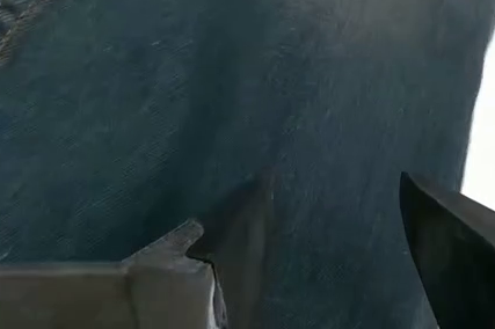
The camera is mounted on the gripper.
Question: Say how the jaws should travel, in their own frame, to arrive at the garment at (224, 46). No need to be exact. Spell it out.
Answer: left four centimetres; up three centimetres; forward five centimetres

